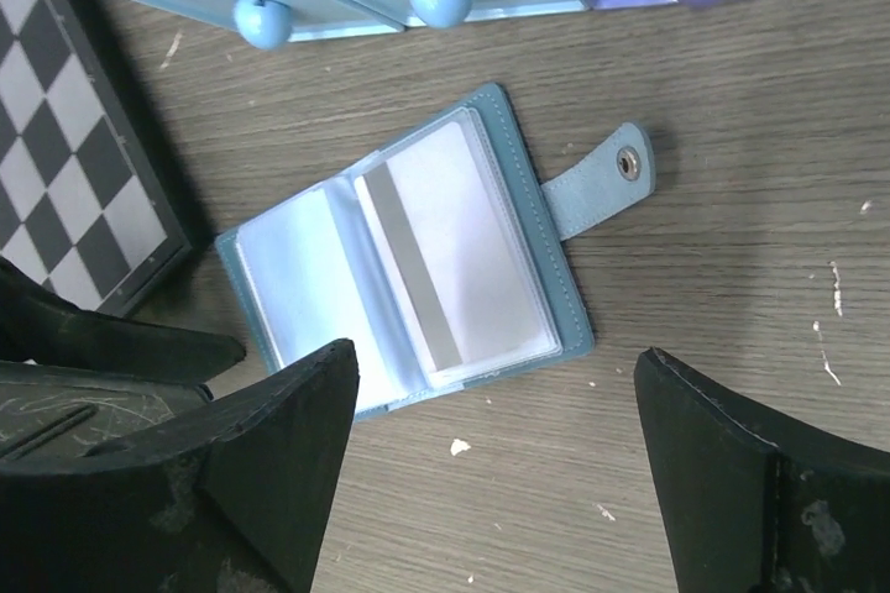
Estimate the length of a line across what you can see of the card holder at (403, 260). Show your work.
Real span ≈ 10.2 cm
Edge pixels: (394, 142), (524, 371)
Apparent span = √((524 - 394)² + (371 - 142)²) = 263 px
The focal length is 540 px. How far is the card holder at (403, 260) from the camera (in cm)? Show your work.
Depth = focal length · real span / apparent span = 540 · 10.2 / 263 = 20.9 cm
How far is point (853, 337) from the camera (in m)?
0.161
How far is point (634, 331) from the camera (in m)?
0.189
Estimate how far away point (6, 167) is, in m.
0.305
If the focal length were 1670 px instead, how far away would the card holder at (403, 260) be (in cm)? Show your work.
Depth = focal length · real span / apparent span = 1670 · 10.2 / 263 = 64.8 cm
